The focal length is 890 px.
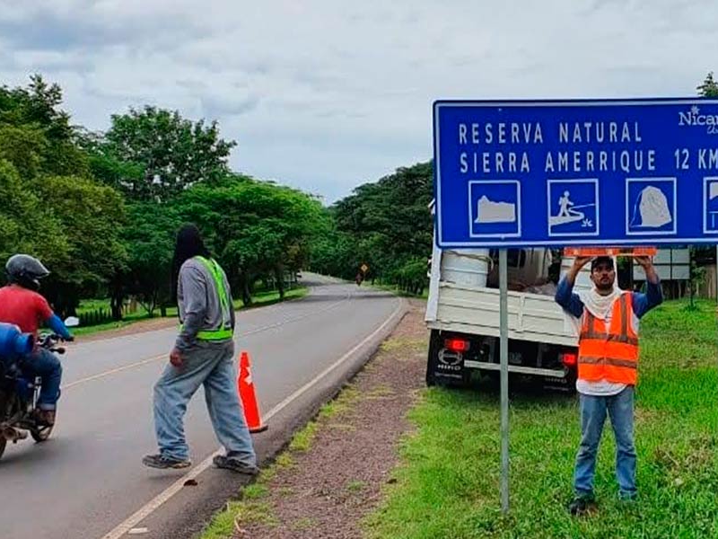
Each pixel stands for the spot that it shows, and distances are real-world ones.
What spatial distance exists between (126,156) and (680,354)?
4764 cm

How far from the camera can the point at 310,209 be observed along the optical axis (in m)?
55.1

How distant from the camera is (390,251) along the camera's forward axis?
52872mm

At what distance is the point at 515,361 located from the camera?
35.7 feet

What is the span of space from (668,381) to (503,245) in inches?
286

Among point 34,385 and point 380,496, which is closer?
point 380,496

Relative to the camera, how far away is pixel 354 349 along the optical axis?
18.6 meters

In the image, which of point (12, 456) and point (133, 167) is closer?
point (12, 456)

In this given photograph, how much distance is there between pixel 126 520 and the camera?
6.12 metres

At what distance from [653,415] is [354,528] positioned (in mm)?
4643

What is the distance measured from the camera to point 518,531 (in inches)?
206

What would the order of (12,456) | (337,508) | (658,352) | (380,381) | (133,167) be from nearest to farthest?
(337,508) → (12,456) → (380,381) → (658,352) → (133,167)

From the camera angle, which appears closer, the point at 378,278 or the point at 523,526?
the point at 523,526

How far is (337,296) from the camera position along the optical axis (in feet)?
195

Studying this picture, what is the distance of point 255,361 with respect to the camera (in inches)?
640

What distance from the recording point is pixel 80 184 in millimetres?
38015

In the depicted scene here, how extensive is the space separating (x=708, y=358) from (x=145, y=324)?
2405 cm

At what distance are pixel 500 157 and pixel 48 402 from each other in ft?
16.8

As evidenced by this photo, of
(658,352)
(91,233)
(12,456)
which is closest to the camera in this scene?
(12,456)

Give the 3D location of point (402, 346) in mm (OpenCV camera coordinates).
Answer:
(966, 1697, 19681)

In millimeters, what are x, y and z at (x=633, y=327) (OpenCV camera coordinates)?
(1783, 376, 5732)

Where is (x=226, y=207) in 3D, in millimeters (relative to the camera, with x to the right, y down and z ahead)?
(-7711, -3641, 52316)

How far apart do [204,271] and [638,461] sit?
3.74 m
